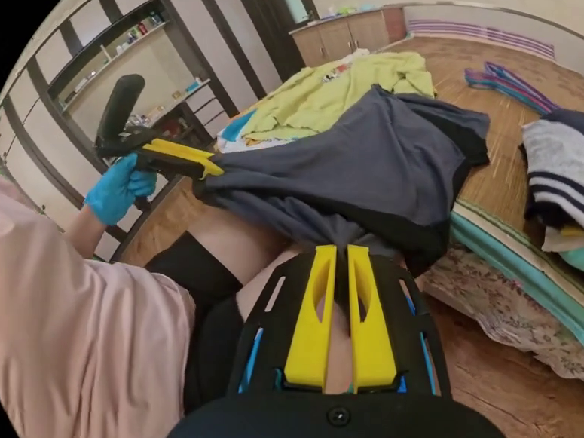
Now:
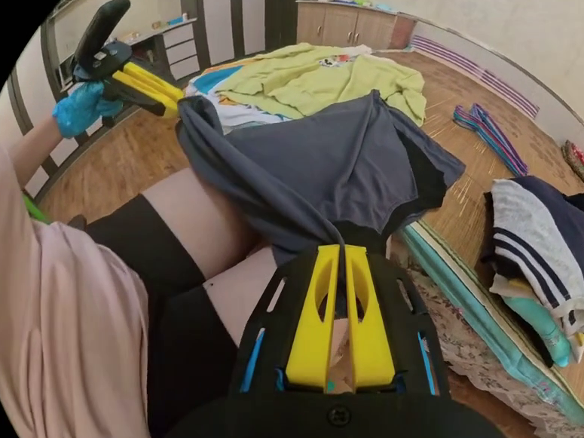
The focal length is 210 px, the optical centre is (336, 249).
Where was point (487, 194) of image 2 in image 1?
[521, 145]
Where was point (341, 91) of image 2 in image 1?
[345, 97]
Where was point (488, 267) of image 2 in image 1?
[536, 222]
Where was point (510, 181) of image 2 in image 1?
[537, 121]
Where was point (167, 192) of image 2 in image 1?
[208, 225]
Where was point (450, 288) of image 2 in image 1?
[500, 259]
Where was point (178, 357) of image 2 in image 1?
[212, 350]
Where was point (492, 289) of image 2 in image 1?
[545, 247]
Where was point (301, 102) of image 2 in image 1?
[311, 121]
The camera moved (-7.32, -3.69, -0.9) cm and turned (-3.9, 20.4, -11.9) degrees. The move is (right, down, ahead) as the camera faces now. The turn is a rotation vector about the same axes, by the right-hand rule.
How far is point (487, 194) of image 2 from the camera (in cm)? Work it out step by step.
In image 1: (521, 145)
Lens distortion: too large to triangulate
Estimated depth ≈ 46.0 cm
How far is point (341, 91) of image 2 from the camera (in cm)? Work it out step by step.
In image 1: (345, 97)
Lens distortion: too large to triangulate
Estimated depth ≈ 51.3 cm
